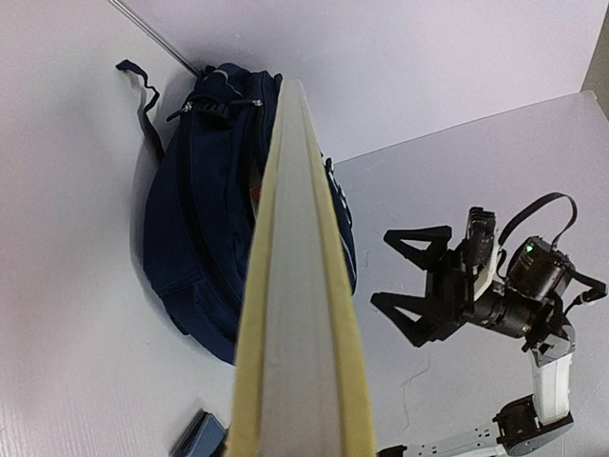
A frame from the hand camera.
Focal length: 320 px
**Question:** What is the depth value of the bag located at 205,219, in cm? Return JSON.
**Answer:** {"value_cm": 29.5}

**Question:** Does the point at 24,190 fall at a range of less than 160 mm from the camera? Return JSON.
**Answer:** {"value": false}

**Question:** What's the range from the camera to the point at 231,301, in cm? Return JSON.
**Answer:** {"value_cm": 29.5}

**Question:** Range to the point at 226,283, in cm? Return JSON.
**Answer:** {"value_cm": 29.1}

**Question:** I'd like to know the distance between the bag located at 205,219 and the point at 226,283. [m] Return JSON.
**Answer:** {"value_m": 0.063}

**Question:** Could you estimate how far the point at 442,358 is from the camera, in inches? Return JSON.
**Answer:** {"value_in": 27.7}

